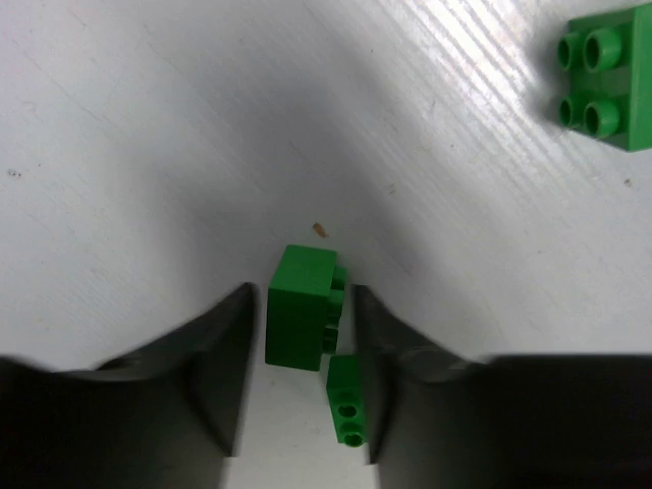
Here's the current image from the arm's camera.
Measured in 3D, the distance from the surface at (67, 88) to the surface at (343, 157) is 3.9 in.
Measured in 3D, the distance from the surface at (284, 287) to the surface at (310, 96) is 2.4 in.
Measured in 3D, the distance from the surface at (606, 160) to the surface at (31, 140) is 7.9 in.
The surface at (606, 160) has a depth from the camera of 4.9 in.
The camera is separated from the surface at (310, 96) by 5.1 in.
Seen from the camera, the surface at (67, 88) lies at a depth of 5.4 in.
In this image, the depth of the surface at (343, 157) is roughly 5.3 in.
